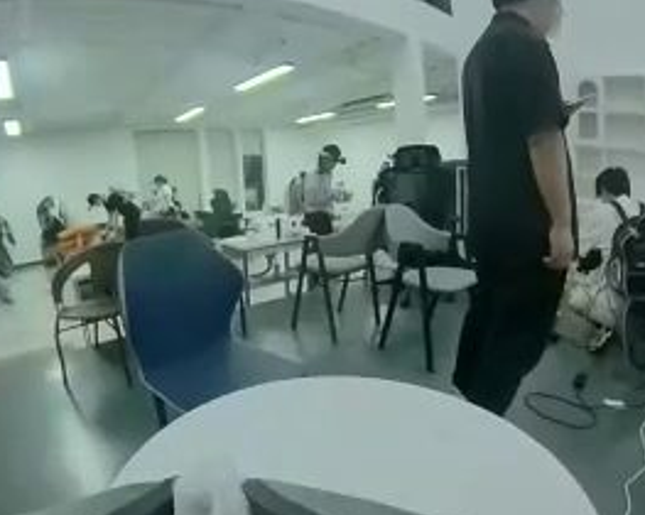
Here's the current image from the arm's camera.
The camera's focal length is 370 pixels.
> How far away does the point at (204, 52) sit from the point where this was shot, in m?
approx. 4.146 m
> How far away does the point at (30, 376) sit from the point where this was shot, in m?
approx. 1.906 m
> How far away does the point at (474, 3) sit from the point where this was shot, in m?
approx. 4.487 m
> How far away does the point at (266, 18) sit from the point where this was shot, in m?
approx. 3.606 m
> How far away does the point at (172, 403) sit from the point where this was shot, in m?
approx. 0.988 m
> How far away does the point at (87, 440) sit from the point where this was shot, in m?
approx. 1.364 m
